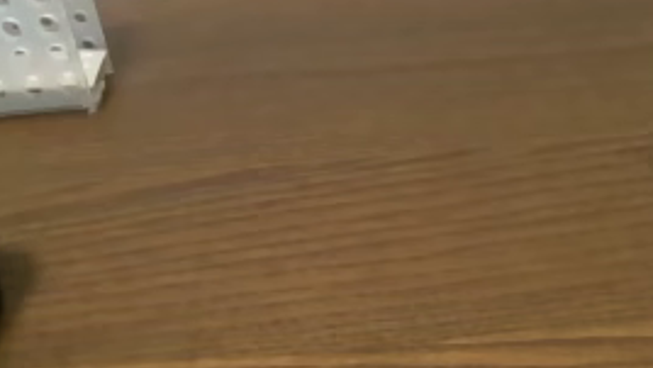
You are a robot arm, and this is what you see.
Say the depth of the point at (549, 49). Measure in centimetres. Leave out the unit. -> 47.5
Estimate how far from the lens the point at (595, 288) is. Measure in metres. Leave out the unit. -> 0.326
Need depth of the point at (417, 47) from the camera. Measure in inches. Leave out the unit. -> 19.4
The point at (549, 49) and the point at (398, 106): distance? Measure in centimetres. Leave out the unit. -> 10.5
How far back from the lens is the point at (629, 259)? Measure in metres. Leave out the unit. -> 0.335
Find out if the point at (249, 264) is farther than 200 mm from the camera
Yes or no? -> Yes
